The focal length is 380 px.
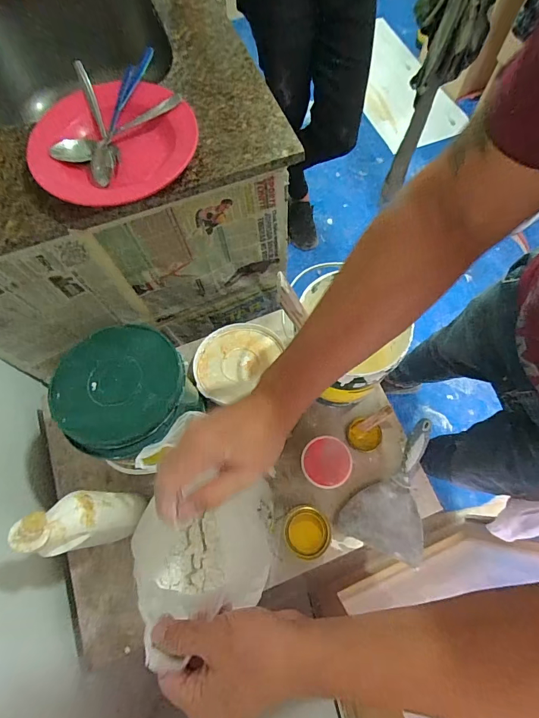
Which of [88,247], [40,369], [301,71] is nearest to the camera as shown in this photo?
[88,247]

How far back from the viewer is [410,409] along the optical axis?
133.9 cm

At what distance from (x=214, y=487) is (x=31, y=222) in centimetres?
42.7

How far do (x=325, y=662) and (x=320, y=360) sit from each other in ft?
0.781

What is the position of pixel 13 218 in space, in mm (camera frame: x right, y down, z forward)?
(-338, -187, 507)

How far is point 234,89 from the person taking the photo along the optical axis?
22.88 inches

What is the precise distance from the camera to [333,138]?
46.86 inches

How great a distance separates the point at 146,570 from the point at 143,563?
11 mm

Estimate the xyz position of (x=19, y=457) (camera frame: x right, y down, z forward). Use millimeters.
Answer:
(-430, 169, 674)

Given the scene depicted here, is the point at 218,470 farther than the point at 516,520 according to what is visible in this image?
No

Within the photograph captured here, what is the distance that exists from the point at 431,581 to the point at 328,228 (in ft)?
4.308

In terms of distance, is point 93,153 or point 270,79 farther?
point 270,79

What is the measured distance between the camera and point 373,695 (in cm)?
28.2

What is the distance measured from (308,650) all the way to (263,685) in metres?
0.044

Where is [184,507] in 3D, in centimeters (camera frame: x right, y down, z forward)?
(-7.3, 12.9, 33.7)

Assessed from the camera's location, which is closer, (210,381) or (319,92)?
(210,381)

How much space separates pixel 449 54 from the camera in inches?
43.93

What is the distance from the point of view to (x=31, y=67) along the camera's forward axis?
783 mm

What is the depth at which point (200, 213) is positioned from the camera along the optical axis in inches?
23.69

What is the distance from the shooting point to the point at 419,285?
342mm

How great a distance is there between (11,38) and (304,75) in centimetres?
68.2

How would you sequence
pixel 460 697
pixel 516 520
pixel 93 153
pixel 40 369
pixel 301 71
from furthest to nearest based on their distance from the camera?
pixel 301 71
pixel 40 369
pixel 516 520
pixel 93 153
pixel 460 697

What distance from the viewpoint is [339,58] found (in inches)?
38.89
